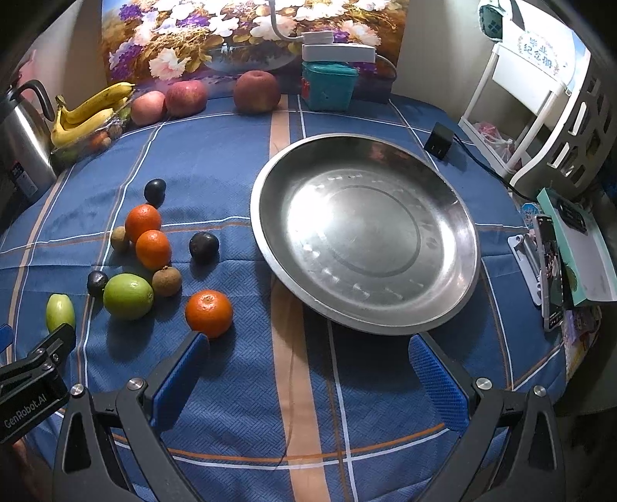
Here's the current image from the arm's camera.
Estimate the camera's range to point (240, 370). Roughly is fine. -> 157 mm
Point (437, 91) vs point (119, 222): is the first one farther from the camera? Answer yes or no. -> Yes
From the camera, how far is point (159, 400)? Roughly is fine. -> 57 mm
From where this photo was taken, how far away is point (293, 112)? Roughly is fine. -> 311 mm
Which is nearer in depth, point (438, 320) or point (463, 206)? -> Point (438, 320)
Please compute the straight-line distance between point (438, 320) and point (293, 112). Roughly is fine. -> 340 mm
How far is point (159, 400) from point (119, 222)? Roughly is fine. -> 237 mm
